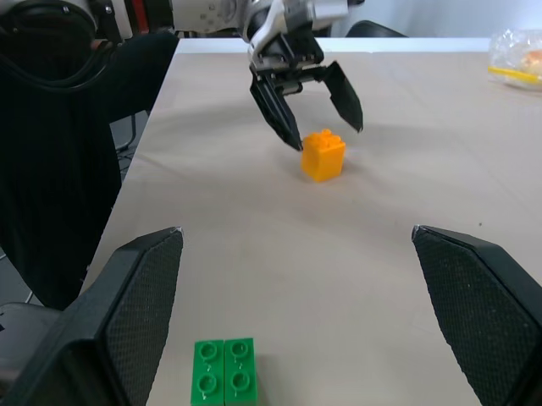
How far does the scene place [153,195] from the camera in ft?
1.028

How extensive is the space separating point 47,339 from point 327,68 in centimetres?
33.7

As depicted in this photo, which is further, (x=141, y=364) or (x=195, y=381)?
(x=195, y=381)

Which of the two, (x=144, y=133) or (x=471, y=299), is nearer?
(x=471, y=299)

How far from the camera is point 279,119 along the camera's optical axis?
29.6 cm

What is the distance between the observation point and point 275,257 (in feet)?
0.837

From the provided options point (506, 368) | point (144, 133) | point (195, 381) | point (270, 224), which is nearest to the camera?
point (506, 368)

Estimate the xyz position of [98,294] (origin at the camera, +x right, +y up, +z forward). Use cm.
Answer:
(-3.2, -1.8, 6.3)

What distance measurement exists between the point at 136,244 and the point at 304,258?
0.615ft

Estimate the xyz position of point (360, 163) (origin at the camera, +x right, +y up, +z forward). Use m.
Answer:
(0.099, 0.042, 0.355)

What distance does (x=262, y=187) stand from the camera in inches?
12.69

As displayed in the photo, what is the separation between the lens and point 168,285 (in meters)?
0.087

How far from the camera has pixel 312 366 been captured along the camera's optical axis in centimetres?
19.2

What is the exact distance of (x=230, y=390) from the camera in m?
0.153

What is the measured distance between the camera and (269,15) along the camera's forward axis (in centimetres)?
28.5

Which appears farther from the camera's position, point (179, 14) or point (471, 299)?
point (179, 14)

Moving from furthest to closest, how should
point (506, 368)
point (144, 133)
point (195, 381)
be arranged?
point (144, 133) > point (195, 381) > point (506, 368)

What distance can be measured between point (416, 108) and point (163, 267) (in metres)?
0.477

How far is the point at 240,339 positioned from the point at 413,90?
1.629 feet

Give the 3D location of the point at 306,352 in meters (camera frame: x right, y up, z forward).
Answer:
(0.023, -0.089, 0.198)

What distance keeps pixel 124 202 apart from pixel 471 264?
29.0 cm

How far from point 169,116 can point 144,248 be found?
394 millimetres

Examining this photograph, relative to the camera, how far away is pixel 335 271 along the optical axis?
24.6 cm
